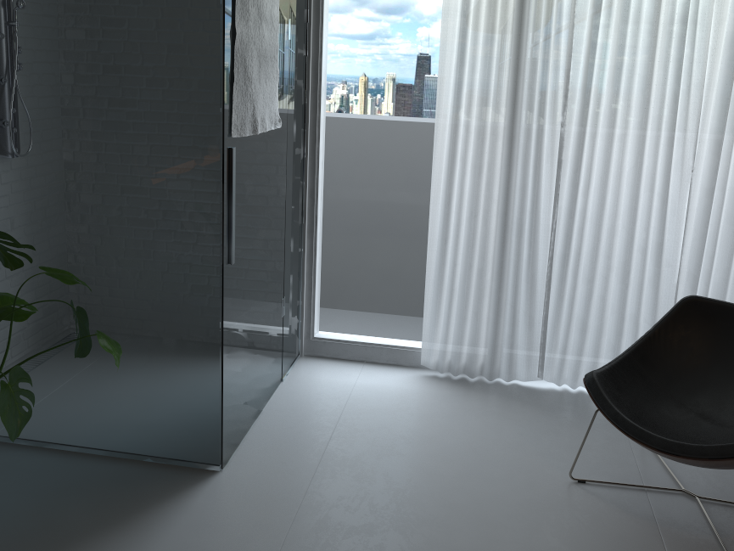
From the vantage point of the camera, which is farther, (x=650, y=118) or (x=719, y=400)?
(x=650, y=118)

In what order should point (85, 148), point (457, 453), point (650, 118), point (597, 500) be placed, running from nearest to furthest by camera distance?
point (85, 148) < point (597, 500) < point (457, 453) < point (650, 118)

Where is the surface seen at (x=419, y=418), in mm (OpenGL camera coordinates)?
(243, -653, -3520)

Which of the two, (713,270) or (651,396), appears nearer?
(651,396)

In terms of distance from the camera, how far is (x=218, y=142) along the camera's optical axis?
266 cm

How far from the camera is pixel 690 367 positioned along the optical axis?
10.3 feet

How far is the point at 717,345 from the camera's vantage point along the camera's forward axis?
3.12m

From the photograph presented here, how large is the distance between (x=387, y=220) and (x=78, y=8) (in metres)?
1.86

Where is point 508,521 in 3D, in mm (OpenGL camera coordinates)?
(512, -885, -2787)

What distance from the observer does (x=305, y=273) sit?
13.2ft

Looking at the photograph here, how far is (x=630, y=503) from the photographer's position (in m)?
2.93

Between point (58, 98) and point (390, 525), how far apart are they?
6.42 ft

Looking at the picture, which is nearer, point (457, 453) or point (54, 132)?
point (54, 132)

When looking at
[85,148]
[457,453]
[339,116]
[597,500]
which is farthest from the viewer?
[339,116]

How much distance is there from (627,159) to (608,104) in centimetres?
29

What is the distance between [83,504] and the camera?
9.14ft

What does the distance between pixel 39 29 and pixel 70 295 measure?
1.01 m

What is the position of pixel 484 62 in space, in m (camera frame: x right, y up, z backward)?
(0.56, 1.01, -3.49)

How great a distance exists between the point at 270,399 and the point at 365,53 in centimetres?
176

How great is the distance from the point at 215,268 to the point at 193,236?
0.47 ft

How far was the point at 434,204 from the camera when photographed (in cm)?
374

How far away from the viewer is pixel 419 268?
3.97 meters

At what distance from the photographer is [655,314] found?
12.0ft
